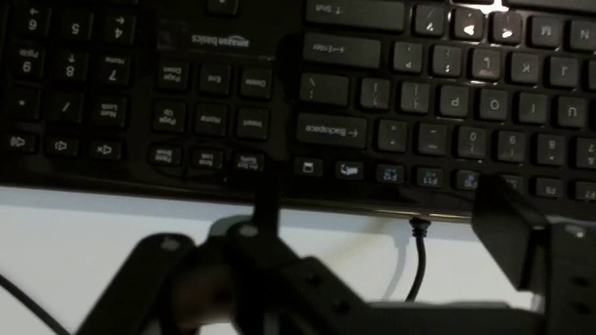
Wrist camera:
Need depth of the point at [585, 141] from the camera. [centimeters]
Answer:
22.8
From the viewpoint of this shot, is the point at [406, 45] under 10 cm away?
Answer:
No
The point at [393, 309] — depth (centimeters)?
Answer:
9.4
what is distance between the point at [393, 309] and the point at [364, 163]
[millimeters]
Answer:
132
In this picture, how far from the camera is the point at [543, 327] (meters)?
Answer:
0.084
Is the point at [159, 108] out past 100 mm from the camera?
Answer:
Yes
